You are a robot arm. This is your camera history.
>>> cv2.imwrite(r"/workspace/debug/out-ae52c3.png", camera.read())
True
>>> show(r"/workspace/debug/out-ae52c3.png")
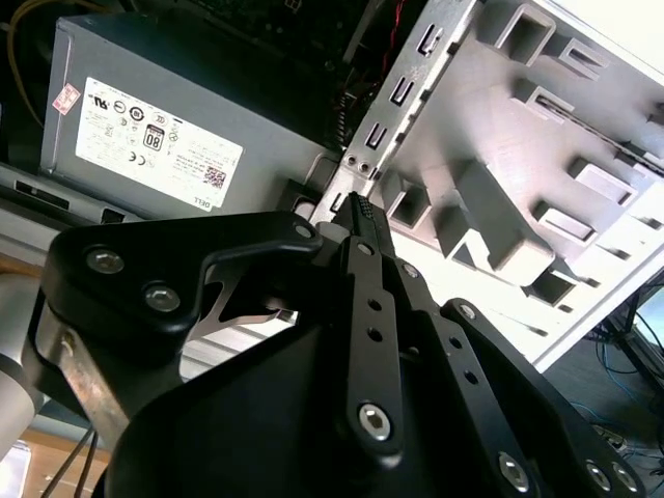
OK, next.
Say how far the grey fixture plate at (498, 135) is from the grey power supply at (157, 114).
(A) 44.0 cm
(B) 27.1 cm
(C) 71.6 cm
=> B
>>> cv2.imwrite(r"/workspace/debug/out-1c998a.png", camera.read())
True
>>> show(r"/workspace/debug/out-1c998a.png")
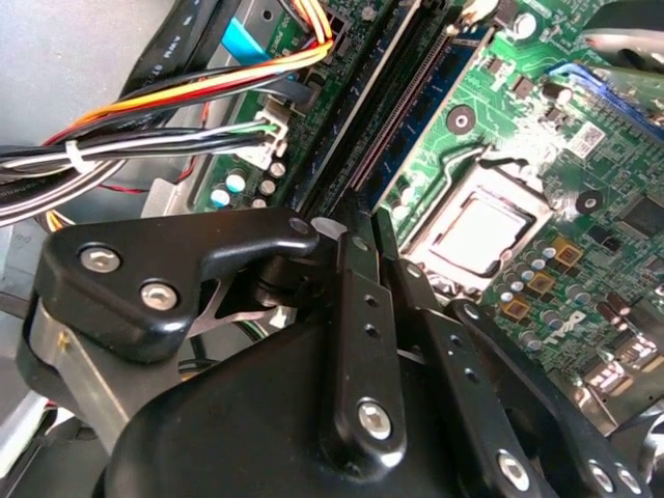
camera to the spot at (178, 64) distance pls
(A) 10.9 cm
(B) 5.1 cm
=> A
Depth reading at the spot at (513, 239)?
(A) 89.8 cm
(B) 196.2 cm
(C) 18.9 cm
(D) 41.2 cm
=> C
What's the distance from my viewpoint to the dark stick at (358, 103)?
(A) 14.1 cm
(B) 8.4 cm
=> A
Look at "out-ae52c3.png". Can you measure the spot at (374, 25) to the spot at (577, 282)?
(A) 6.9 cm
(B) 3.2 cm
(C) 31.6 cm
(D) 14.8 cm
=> C
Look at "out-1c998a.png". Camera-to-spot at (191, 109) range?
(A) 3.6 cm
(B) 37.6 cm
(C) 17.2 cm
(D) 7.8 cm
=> C
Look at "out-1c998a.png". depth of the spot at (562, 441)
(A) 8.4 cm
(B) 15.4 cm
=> A
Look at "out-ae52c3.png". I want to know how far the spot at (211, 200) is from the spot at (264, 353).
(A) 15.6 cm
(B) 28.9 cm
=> A
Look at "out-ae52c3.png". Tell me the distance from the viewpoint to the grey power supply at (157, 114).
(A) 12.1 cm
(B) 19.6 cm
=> B
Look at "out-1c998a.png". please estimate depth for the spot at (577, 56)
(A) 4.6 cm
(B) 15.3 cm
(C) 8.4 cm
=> B
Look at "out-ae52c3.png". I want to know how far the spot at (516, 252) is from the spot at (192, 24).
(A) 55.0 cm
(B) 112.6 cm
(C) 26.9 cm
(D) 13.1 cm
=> C
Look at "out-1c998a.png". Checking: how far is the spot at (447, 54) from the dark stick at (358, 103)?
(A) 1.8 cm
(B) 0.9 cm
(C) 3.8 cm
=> C
